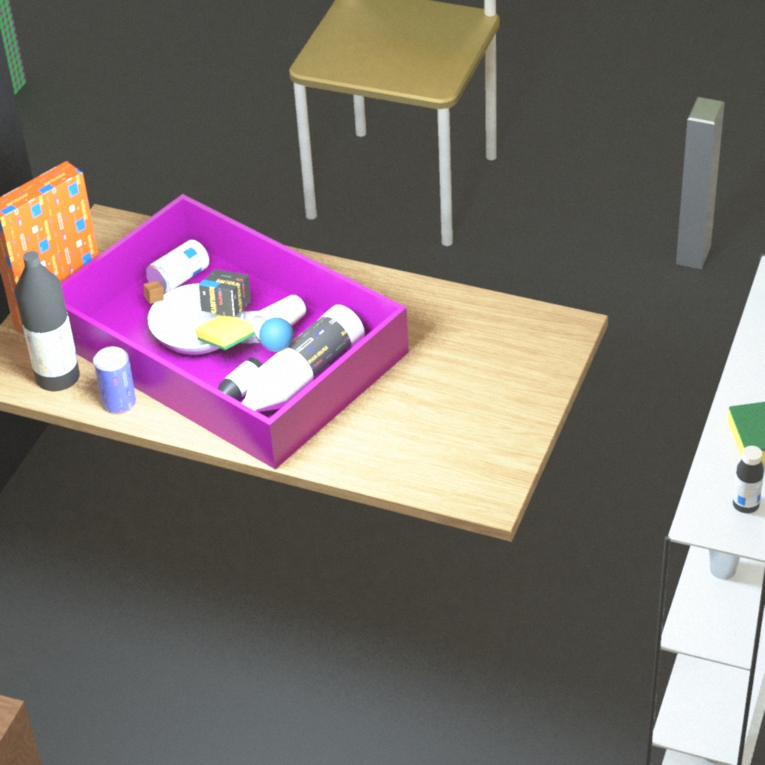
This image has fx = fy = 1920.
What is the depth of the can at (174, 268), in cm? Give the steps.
True size ≈ 12.7 cm
Edges: (154, 281), (205, 249)
Size in the image = sqrt((205 - 154)^2 + (281 - 249)^2) = 60 px
Distance = focal length * true size / size in the image = 1920 * 12.7 / 60 = 406.4 cm
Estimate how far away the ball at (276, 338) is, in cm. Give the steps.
True size ≈ 6.6 cm
Edges: (276, 317), (276, 351)
Size in the image = 351 - 317 = 34 px
Distance = focal length * true size / size in the image = 1920 * 6.6 / 34 = 372.7 cm
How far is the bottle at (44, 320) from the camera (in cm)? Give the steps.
True size ≈ 8.7 cm
Edges: (23, 325), (67, 315)
Size in the image = sqrt((67 - 23)^2 + (325 - 315)^2) = 45 px
Distance = focal length * true size / size in the image = 1920 * 8.7 / 45 = 371.2 cm
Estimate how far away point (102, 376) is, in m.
3.641
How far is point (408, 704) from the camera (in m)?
3.924
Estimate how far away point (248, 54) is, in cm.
564.4
